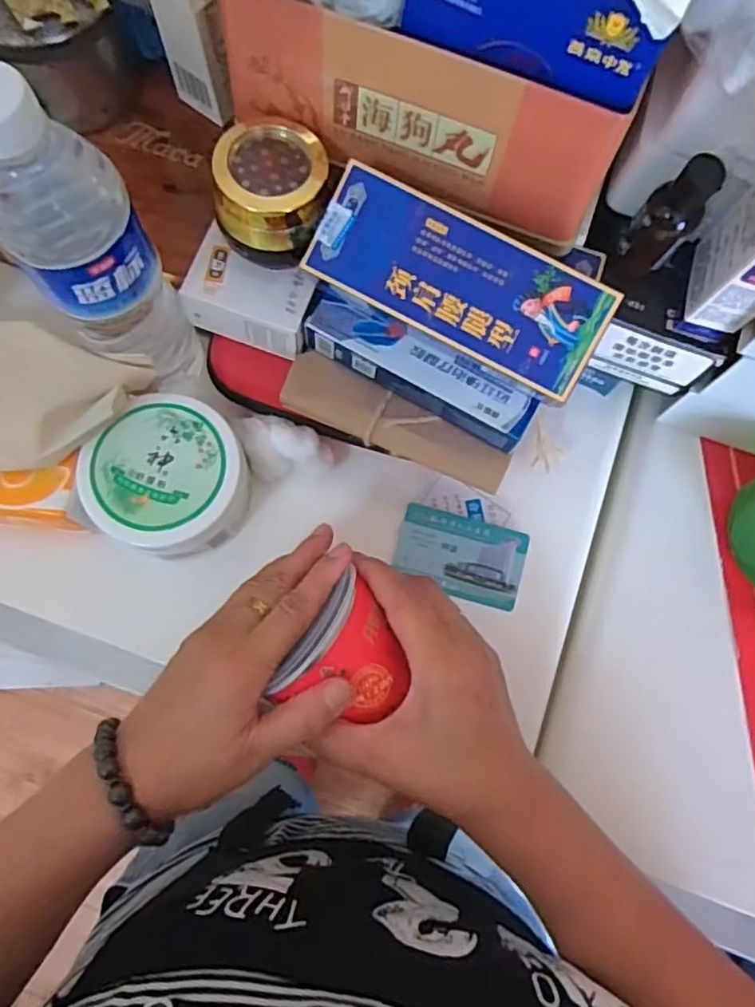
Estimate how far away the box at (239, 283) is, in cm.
38.1
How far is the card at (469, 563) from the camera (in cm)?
42.7
